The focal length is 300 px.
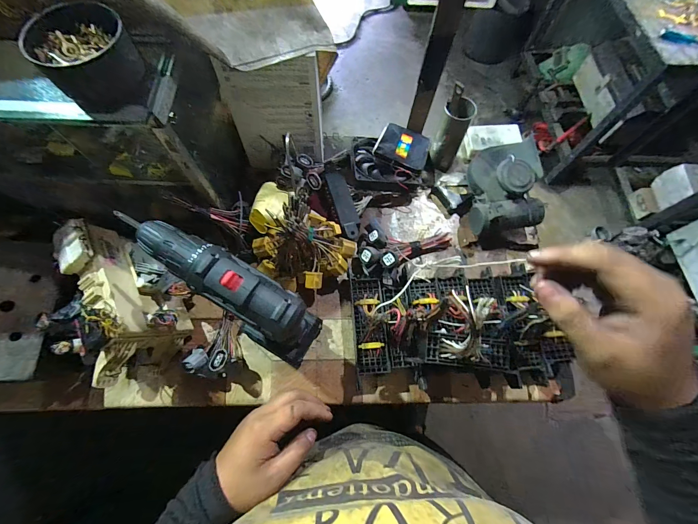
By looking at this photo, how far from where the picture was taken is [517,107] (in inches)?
68.90

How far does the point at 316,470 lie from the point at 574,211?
191.1 centimetres

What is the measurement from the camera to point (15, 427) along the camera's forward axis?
1.018m

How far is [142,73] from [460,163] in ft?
1.691

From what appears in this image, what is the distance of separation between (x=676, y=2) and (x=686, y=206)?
776 mm

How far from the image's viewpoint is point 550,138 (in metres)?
1.564

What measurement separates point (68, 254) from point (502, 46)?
2.394 m

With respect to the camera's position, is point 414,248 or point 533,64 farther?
point 533,64

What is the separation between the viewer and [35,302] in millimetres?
395

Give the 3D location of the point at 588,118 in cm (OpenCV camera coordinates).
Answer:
(126.9, -75.8, 160.8)

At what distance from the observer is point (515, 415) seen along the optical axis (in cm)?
111.2

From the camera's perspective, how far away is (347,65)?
6.096ft

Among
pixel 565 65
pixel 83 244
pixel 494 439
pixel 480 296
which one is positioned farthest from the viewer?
pixel 565 65

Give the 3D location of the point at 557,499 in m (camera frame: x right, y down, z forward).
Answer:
(0.702, 0.799, 1.021)

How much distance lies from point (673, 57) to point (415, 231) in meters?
1.302

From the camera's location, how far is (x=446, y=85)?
186.5cm

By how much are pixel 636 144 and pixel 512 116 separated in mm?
615

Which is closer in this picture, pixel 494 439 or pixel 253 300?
pixel 253 300

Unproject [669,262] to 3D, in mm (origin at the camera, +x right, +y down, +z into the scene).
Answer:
(1384, 3, 1307)

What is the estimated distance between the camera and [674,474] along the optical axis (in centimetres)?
20.1

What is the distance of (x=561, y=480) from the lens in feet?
3.350

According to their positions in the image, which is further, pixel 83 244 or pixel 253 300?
pixel 83 244

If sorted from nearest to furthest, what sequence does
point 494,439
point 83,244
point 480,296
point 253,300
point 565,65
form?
1. point 253,300
2. point 83,244
3. point 480,296
4. point 494,439
5. point 565,65
